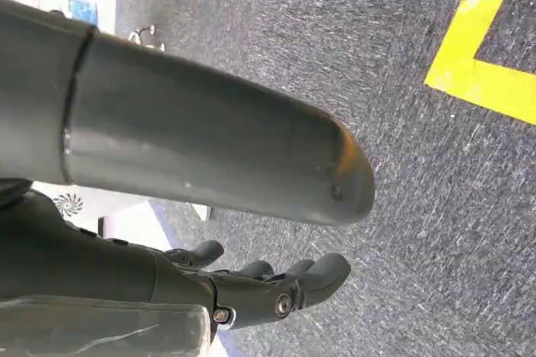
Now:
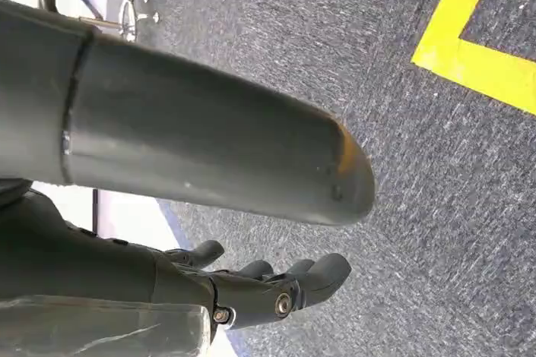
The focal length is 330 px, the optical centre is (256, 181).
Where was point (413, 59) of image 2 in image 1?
[426, 81]
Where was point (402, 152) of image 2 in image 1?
[419, 176]
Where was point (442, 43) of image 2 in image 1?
[455, 65]
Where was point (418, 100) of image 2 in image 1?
[434, 122]
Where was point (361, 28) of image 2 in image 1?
[370, 52]
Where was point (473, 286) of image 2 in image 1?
[507, 320]
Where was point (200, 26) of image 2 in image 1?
[205, 55]
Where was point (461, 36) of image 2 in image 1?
[476, 57]
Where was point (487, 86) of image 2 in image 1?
[508, 106]
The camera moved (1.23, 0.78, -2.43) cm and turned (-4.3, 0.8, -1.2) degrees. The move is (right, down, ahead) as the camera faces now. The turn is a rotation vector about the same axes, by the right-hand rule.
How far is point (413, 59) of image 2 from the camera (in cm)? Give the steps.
In image 1: (426, 81)
Lens distortion: small
Corrected for the turn = (426, 81) rotated by (4.3, -0.8, 1.2) degrees = (427, 58)
Parallax in x = 427 − 413 = 14 px
Pixels from centre = 427 − 256 = 171 px
Depth = (focal length × move right − pixels from centre × move ahead) / parallax = (330 × 1.23 − 171 × (-2.43)) / 14 = (405.9 − (-415.53)) / 14 = 821.43 / 14 = 58.7 cm
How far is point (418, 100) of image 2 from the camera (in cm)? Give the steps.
In image 1: (434, 122)
Lens distortion: small
Corrected for the turn = (434, 122) rotated by (4.3, -0.8, 1.2) degrees = (432, 100)
Parallax in x = 432 − 418 = 14 px
Pixels from centre = 432 − 256 = 176 px
Depth = (focal length × move right − pixels from centre × move ahead) / parallax = (330 × 1.23 − 176 × (-2.43)) / 14 = (405.9 − (-427.68)) / 14 = 833.58 / 14 = 59.5 cm
